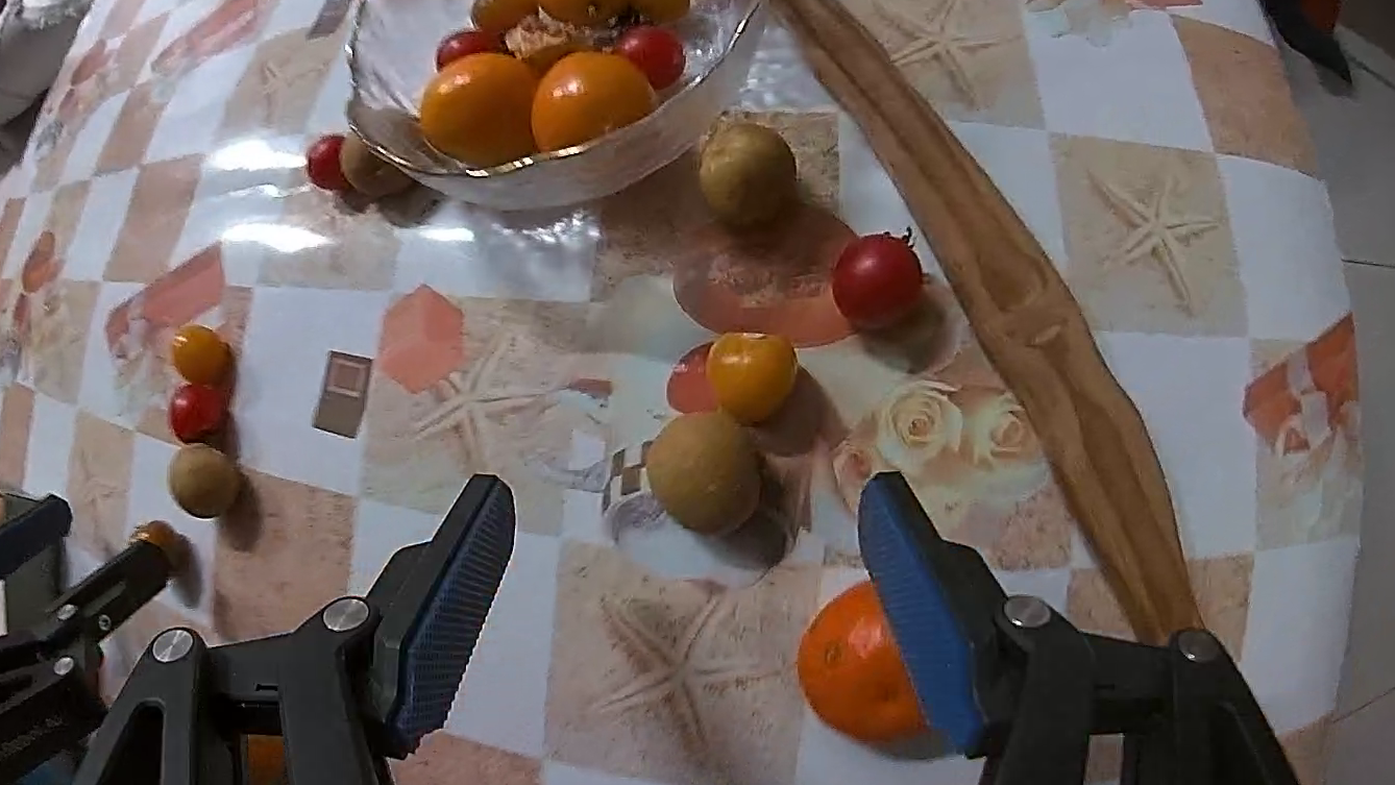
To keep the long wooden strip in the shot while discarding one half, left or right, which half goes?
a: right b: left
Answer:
b
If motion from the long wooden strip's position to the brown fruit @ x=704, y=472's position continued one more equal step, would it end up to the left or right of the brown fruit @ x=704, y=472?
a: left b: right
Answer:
a
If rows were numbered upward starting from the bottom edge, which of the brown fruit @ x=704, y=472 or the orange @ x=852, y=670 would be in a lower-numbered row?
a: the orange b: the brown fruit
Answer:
a
